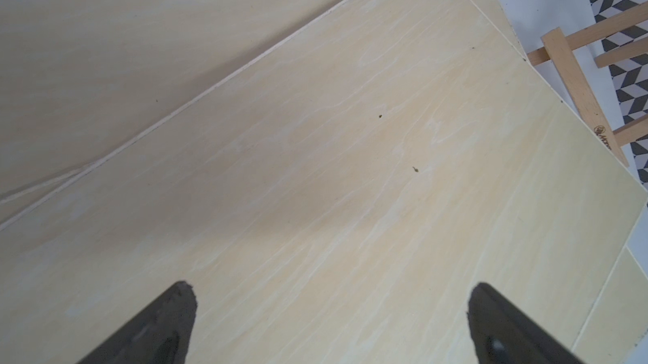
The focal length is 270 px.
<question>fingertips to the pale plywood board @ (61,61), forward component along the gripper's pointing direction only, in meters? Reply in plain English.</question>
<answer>The axial distance from the jaws to the pale plywood board @ (61,61) is 0.138 meters.</answer>
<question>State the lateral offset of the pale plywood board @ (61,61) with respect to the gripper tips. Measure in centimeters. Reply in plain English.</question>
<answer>The TCP must translate sideways to align with the pale plywood board @ (61,61), by 17.4 centimeters left.</answer>
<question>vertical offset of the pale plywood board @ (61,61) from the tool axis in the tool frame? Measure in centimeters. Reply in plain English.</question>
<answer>For the arm to point straight at the pale plywood board @ (61,61), its up/down shift in the tool frame is 5.9 centimeters up.</answer>
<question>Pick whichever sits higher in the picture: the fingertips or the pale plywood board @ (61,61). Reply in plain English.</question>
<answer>In the picture, the pale plywood board @ (61,61) appears higher than the fingertips.</answer>
